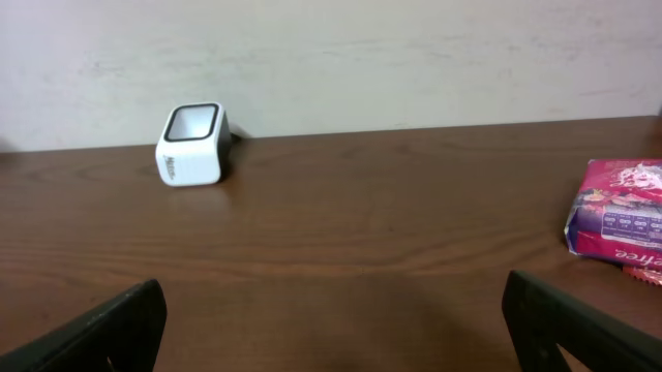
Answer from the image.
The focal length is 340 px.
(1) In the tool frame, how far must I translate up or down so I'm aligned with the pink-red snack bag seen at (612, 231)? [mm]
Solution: down by 89 mm
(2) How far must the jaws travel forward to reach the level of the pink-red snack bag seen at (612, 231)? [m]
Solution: ~0.180 m
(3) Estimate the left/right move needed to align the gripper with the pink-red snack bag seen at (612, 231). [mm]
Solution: right by 250 mm
